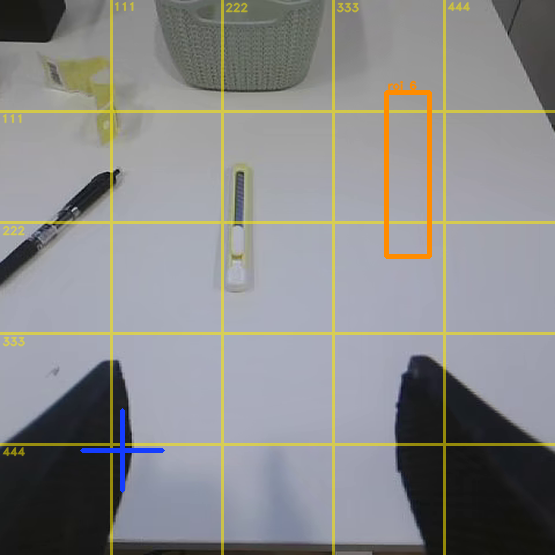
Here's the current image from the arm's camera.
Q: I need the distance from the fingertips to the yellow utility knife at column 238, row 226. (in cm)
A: around 30.6 centimeters
